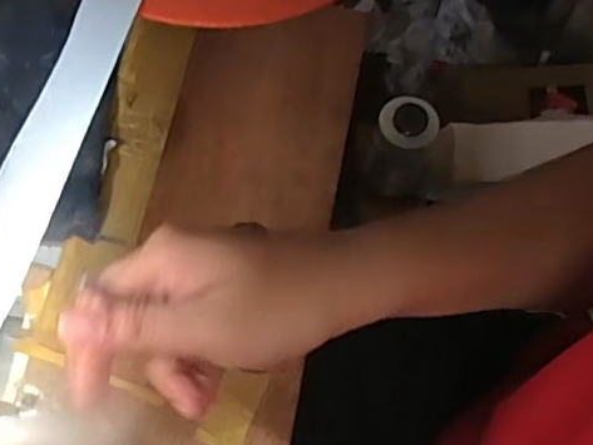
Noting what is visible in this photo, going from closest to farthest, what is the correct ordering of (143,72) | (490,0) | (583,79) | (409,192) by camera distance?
(143,72) < (409,192) < (583,79) < (490,0)

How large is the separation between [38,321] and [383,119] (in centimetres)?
38.1

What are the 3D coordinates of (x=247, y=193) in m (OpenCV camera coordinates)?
(-0.031, -0.018, 0.449)

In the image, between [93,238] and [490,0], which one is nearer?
[93,238]

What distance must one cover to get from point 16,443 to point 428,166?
19.75 inches

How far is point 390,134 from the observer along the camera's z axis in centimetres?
66.5

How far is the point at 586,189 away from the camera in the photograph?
1.306 ft

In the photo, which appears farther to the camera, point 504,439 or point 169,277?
point 504,439

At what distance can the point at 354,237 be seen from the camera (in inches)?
13.22

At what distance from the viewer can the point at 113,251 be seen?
416 mm

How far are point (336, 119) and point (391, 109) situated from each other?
0.656 feet

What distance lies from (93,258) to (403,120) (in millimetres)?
357

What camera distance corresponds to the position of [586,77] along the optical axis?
3.316 feet

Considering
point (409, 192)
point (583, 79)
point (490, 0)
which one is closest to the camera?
point (409, 192)

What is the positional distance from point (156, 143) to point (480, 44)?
84.7 cm

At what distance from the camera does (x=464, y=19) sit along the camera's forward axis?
1.135 m

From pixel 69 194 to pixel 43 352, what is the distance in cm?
9.1

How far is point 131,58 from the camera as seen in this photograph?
0.467m

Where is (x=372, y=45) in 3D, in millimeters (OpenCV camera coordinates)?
(129, -297, 1196)

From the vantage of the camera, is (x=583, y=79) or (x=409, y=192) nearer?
(x=409, y=192)

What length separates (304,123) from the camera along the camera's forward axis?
1.558 feet

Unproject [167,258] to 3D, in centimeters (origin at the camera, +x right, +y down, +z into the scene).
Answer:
(-5.3, 1.5, 28.8)

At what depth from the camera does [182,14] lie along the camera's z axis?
14.64 inches
